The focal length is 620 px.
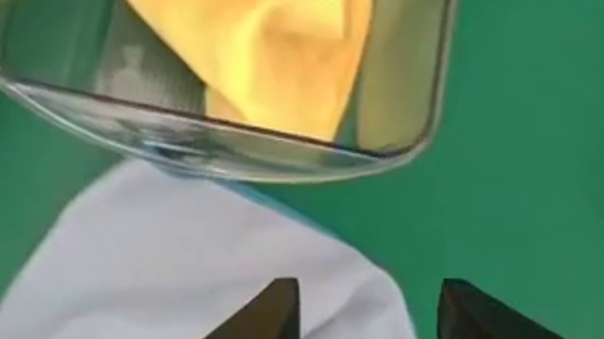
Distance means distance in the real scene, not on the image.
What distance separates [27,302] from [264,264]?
104mm

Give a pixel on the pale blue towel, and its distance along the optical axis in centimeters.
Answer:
[178,300], 25.7 centimeters

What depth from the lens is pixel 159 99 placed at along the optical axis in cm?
29.1

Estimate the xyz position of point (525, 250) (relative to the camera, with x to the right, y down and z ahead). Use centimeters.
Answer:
(11.5, 4.2, 31.4)

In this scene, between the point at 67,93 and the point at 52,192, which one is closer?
the point at 67,93

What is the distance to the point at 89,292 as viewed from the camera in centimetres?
25.5

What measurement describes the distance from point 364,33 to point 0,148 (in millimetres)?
174

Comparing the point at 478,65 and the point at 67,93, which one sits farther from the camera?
the point at 478,65

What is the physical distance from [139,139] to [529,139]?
0.21m

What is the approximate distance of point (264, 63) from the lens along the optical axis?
24.2 cm

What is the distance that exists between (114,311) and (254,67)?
11.6 centimetres

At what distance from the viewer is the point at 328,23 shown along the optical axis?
0.798ft

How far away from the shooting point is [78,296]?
0.836 ft

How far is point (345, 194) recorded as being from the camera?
0.994 ft

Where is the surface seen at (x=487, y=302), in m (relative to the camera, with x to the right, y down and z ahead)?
(0.028, 0.020, 0.091)

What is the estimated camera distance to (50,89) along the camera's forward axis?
18.0cm

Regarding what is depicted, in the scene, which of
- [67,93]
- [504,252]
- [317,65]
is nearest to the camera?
[67,93]

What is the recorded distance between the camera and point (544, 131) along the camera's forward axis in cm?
32.6
